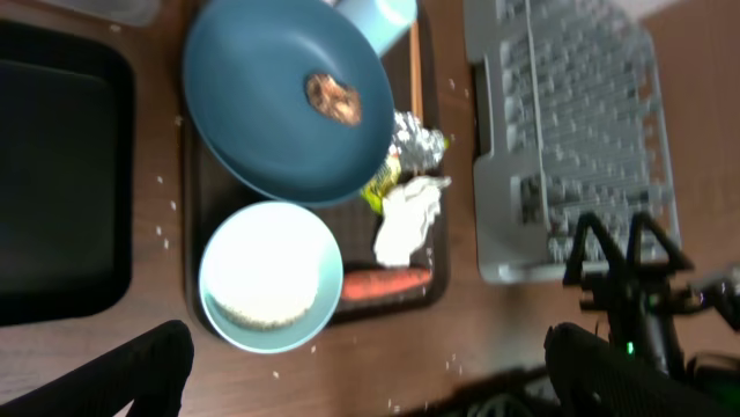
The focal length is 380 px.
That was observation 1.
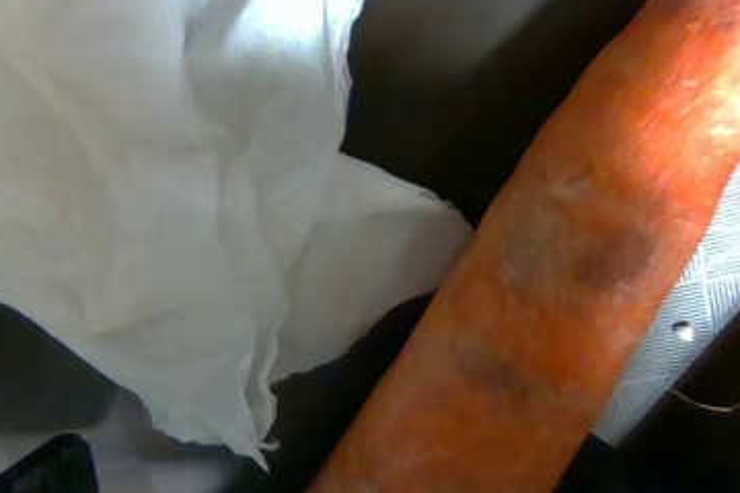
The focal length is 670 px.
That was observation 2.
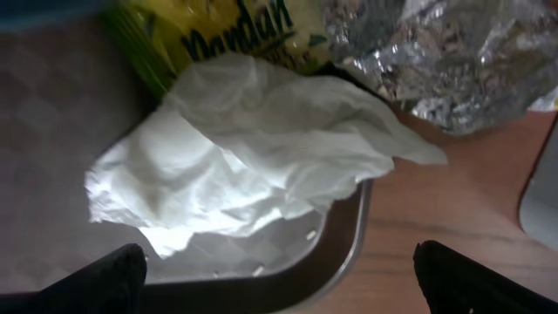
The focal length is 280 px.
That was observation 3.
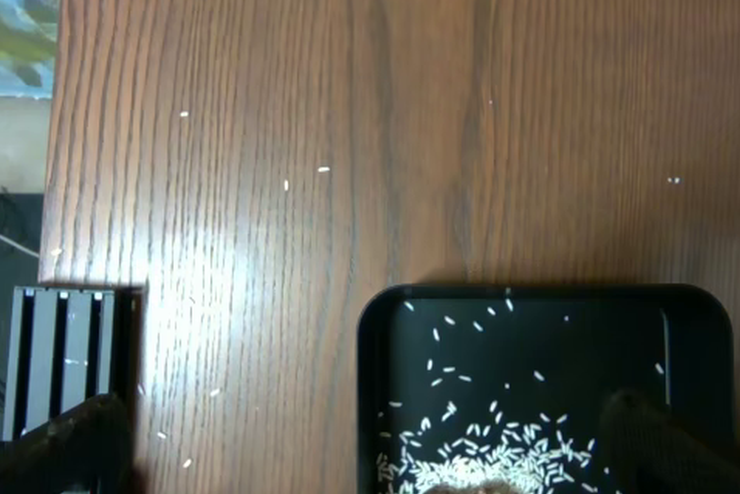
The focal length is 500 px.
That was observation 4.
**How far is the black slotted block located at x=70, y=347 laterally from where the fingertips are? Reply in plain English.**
16.8 cm left to line up with the black slotted block located at x=70, y=347.

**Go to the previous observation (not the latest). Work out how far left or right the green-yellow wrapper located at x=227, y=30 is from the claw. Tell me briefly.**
1.7 cm left, more or less.

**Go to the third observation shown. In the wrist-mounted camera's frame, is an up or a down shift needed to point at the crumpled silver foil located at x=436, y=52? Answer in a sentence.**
Head up to aim at the crumpled silver foil located at x=436, y=52.

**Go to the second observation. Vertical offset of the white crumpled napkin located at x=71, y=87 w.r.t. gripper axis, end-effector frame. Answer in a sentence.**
You need 5.5 cm up.

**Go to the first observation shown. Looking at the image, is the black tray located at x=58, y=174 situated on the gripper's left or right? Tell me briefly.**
Left, as far as I can tell.

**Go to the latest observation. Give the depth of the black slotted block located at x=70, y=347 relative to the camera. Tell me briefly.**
Roughly 28.4 cm from the viewpoint.

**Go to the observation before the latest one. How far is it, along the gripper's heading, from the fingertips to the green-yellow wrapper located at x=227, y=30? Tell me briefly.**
Around 3.3 cm forward.

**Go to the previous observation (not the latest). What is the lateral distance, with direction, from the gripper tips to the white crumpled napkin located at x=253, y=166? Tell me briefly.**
Estimate: 0.9 cm left.

